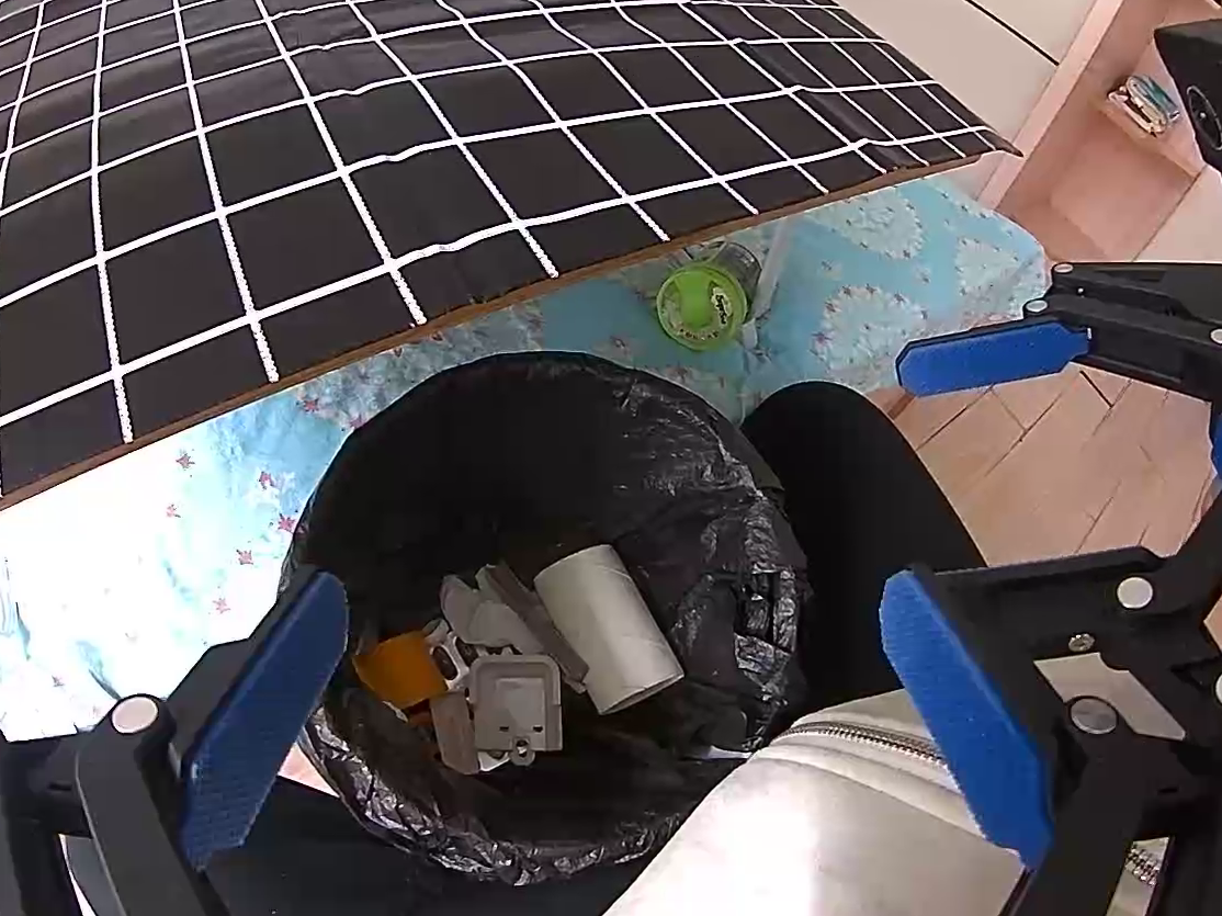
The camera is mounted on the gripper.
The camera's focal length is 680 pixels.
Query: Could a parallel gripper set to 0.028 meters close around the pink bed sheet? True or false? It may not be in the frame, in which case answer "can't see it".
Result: can't see it
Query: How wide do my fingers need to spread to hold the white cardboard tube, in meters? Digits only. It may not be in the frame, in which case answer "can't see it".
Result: 0.054
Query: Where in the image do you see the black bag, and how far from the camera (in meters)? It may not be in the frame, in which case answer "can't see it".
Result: (544,395), 0.333 meters
